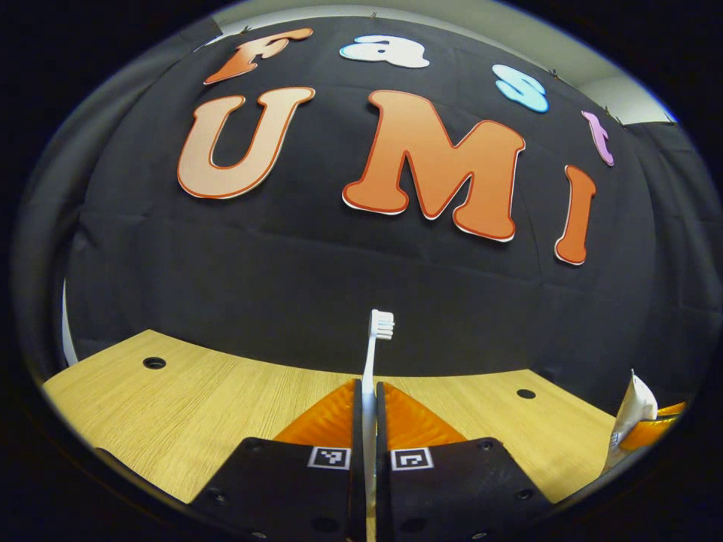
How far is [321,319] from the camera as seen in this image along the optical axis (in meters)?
0.503

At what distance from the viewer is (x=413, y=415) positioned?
0.307ft

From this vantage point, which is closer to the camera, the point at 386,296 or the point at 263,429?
the point at 263,429

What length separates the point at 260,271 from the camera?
468mm

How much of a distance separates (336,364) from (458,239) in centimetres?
43.3

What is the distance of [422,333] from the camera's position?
1.749 ft

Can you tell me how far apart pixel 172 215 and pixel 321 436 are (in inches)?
23.27

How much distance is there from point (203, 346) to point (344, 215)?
515 mm

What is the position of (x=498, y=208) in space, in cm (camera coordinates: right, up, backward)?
(32.1, 17.0, -48.3)

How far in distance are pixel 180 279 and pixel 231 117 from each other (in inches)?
17.63

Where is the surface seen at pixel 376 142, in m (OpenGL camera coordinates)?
(0.028, 0.299, -0.428)

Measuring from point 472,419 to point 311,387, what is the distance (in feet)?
1.183

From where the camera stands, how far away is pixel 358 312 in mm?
507

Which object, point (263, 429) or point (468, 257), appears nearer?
point (263, 429)

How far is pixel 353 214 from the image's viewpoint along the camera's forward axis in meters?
0.462

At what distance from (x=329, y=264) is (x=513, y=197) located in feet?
1.565

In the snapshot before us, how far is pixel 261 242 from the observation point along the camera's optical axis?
0.456 m

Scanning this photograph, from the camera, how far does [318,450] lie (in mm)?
62

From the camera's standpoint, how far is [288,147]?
41.8 centimetres

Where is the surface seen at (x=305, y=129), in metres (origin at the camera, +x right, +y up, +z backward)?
(-0.119, 0.336, -0.412)

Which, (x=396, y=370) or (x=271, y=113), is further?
(x=396, y=370)
